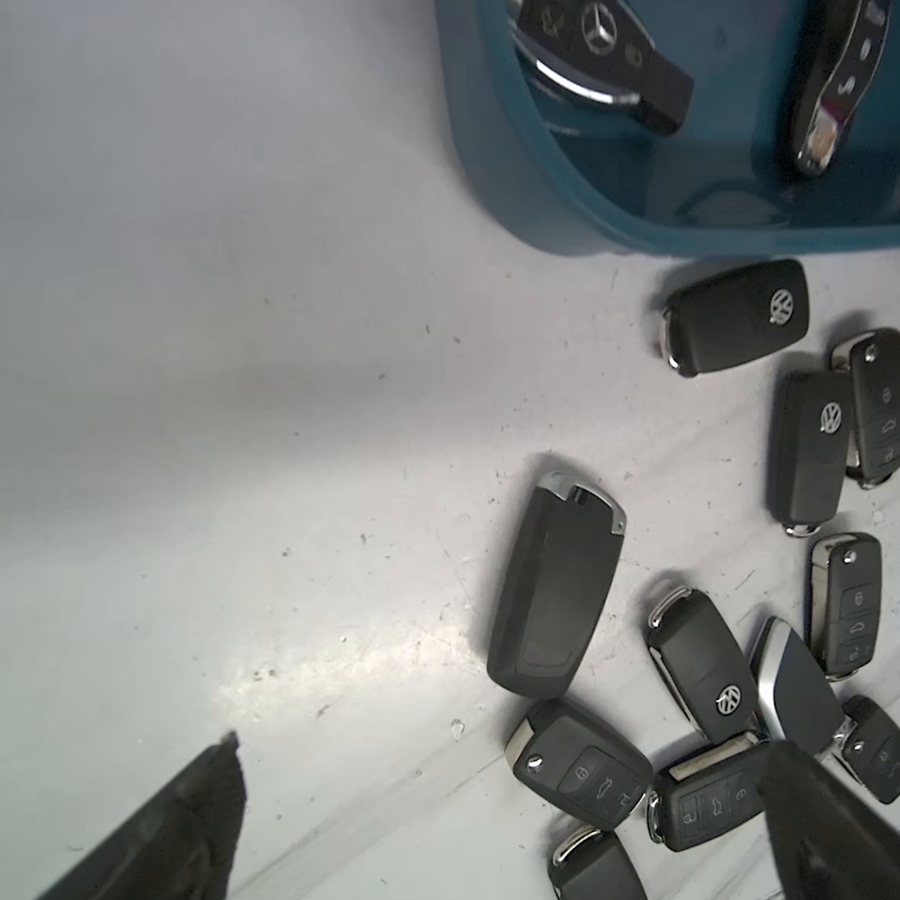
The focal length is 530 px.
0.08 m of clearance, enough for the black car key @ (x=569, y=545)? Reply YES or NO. YES
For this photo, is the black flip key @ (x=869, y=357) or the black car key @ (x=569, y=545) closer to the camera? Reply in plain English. Of the black flip key @ (x=869, y=357) and the black car key @ (x=569, y=545), the camera is closer to the black car key.
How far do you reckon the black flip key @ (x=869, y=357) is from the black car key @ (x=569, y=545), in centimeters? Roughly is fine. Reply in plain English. Taking depth into account, the black flip key @ (x=869, y=357) and the black car key @ (x=569, y=545) are 17 cm apart.
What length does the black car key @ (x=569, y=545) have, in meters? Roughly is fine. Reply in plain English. The longest measurement of the black car key @ (x=569, y=545) is around 0.08 m.
